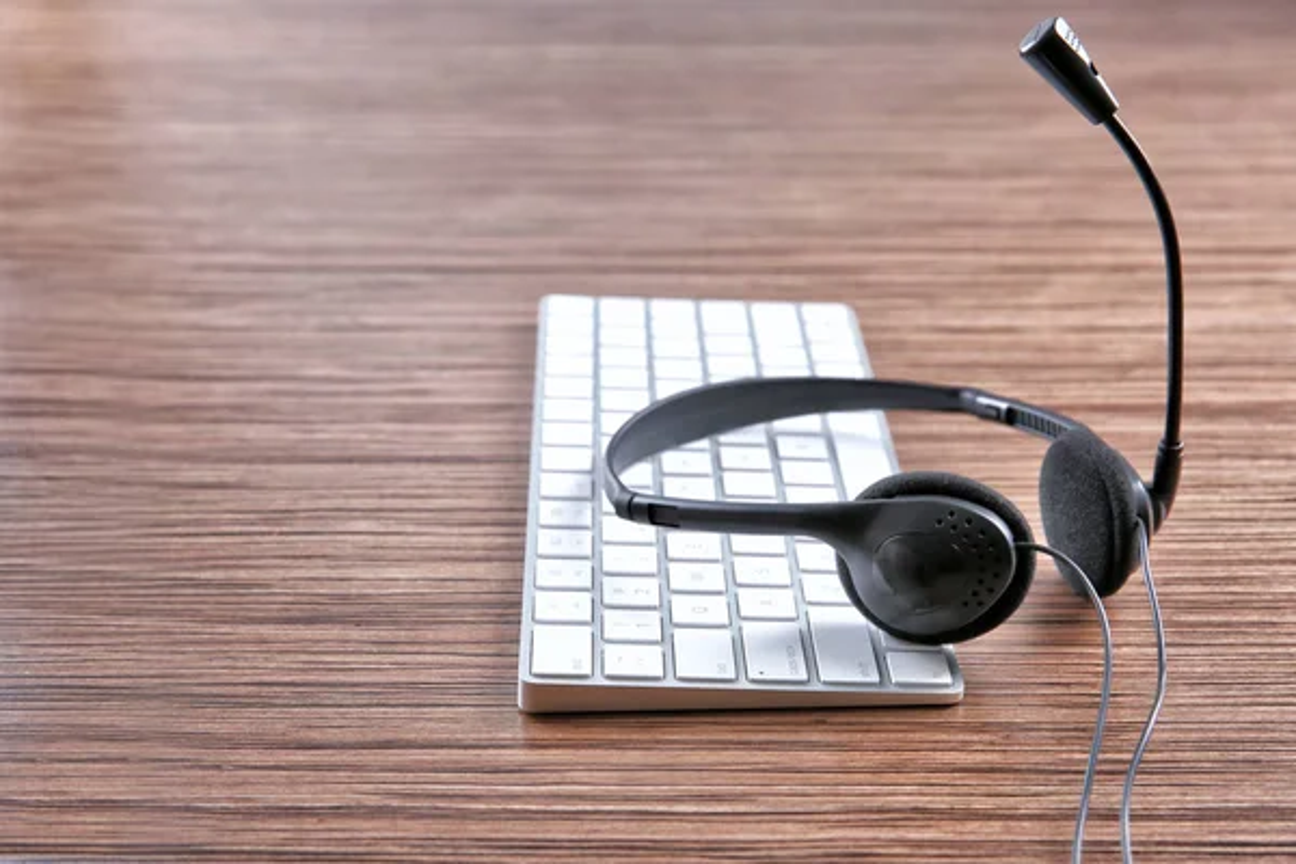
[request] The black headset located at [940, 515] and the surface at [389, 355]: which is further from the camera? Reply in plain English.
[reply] My answer is the surface at [389, 355].
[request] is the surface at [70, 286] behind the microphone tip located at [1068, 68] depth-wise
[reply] Yes
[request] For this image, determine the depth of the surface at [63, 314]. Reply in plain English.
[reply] It's about 839 mm away.
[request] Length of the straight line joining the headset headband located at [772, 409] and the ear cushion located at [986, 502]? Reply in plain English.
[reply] Around 136 mm, point to point.
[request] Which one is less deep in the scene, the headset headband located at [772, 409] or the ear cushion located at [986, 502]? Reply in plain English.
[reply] The nearer one is the ear cushion.
